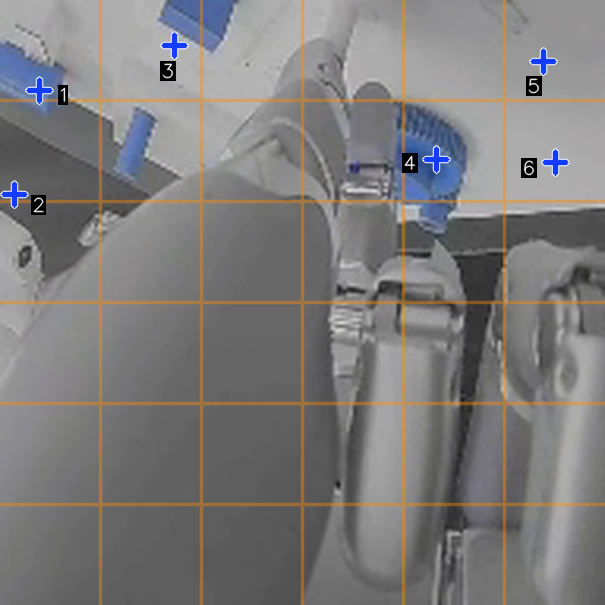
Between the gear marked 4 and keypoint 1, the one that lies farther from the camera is keypoint 1.
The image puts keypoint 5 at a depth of 118 mm.
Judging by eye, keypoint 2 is 1035 mm from the camera.
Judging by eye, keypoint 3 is 185 mm from the camera.
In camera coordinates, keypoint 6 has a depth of 165 mm.
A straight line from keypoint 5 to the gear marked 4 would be 63 mm long.
